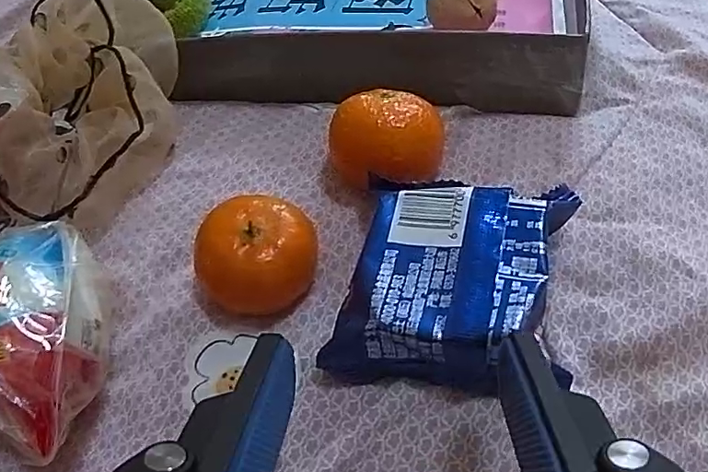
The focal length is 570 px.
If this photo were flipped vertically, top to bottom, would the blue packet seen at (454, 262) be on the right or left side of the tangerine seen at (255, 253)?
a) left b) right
b
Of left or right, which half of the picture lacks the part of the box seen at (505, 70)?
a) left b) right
a
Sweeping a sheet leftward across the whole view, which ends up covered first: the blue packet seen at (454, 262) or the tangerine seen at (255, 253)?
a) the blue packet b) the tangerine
a
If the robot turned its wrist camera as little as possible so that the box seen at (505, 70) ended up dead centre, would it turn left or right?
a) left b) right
b
